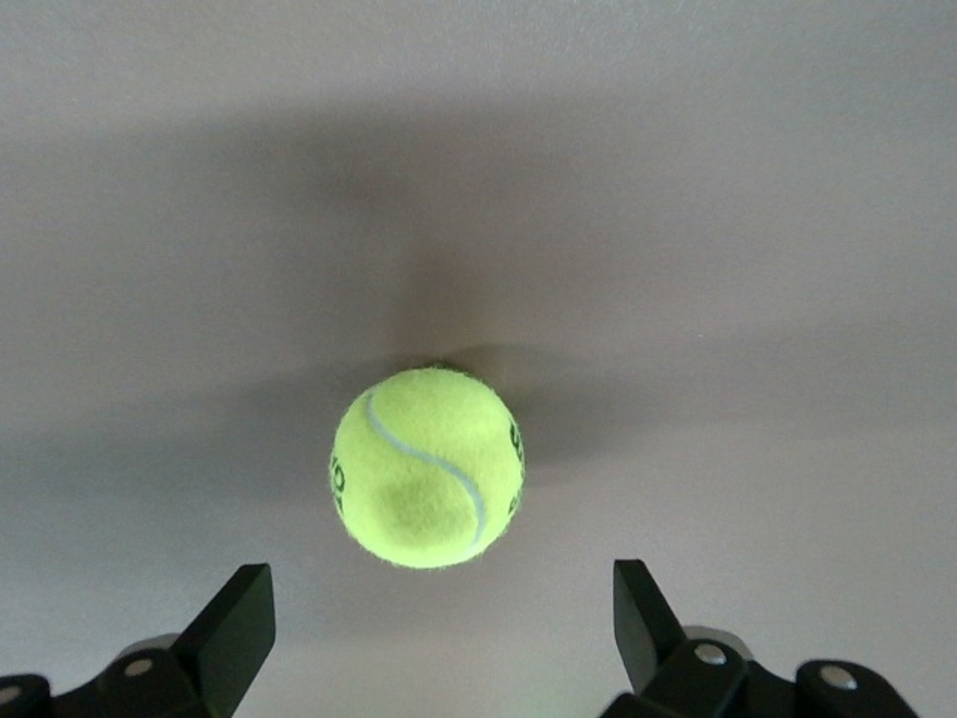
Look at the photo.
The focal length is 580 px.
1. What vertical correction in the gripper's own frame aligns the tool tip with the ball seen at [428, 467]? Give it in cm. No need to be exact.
Up by 3 cm.
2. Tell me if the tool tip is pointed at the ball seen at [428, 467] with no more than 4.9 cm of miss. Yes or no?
Yes.
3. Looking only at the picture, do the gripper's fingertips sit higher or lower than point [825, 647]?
Higher.
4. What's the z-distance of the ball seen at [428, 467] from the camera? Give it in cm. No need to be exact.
Approx. 18 cm.
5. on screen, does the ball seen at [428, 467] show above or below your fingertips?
Above.
